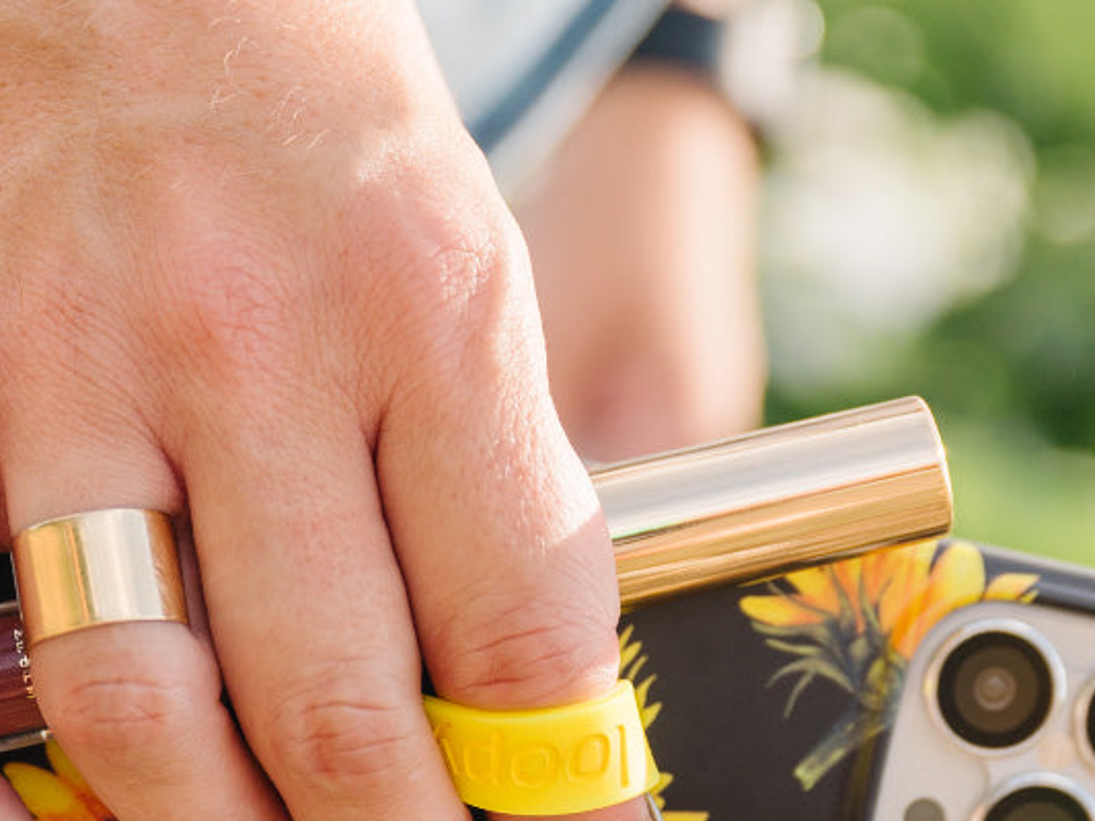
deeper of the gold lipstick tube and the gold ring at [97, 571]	The gold lipstick tube
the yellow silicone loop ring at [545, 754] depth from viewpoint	277 mm
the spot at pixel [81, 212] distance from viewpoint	269 mm
